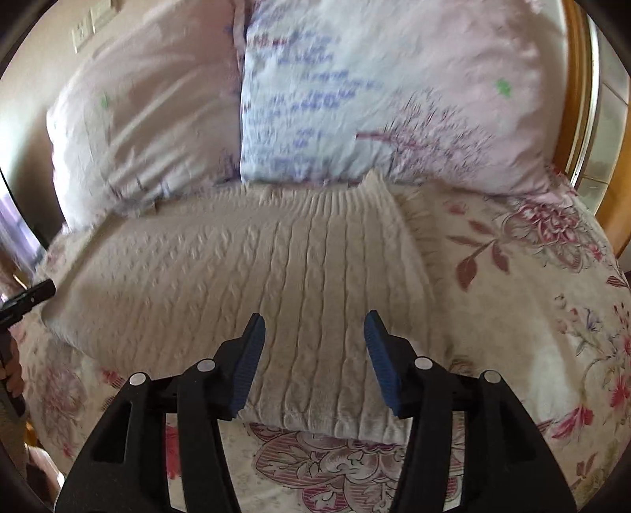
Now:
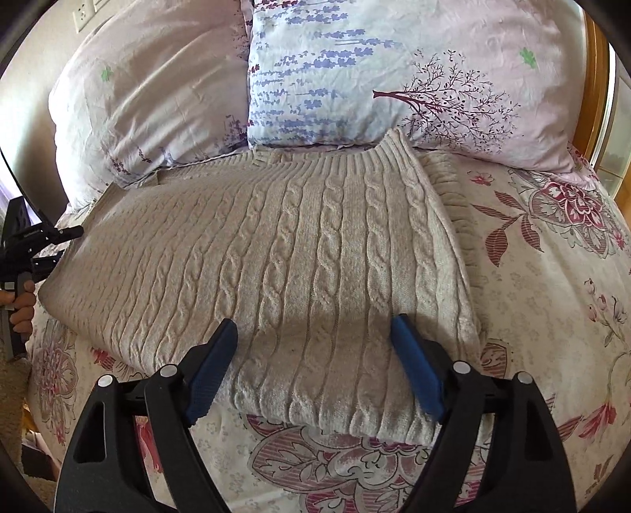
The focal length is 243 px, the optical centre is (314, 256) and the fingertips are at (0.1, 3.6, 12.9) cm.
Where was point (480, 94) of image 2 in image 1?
[456, 129]
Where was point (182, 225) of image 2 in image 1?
[185, 259]
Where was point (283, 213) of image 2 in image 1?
[275, 250]
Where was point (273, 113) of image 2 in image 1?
[264, 152]
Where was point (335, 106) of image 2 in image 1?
[321, 146]
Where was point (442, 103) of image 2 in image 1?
[419, 142]
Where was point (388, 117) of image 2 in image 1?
[370, 156]
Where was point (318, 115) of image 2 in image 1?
[305, 155]
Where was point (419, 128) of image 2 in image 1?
[398, 165]
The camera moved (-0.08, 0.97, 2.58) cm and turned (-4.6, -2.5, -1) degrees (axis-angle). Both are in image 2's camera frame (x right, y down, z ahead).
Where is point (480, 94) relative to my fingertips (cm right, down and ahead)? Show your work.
In image 1: (456, 129)
Lens distortion: too large to triangulate
Depth ≈ 13.9 cm
Right of the camera ≈ 14.6 cm
Down from the camera ≈ -14.2 cm
From the fingertips = (right, down, depth) − fingertips = (14.6, -14.2, 13.9) − (0.1, 3.6, 12.9) = (14.5, -17.8, 1.0) cm
If I closed now, would that point be between the fingertips? no
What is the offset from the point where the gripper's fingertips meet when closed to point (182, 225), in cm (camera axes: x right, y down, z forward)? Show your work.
In image 1: (185, 259)
Lens distortion: noticeable, but triangulation still works here
With the camera's turn undone = (185, 259) rotated by (4.6, 2.5, 1) degrees = (198, 237)
Parallax in x = 198 − 182 = 16 px
Pixels from centre = 198 − 314 = -116 px
Depth = (focal length × move right − pixels from centre × move ahead) ÷ parallax = (243 × (-0.08) − (-116) × 2.58) ÷ 16 = (-19.44 − (-299.28)) ÷ 16 = 279.84 ÷ 16 = 17.5 cm
Right of the camera ≈ -10.7 cm
Down from the camera ≈ -2.5 cm
From the fingertips = (right, down, depth) − fingertips = (-10.7, -2.5, 17.5) − (0.1, 3.6, 12.9) = (-10.8, -6.1, 4.6) cm
If I closed now, would that point be between the fingertips? no
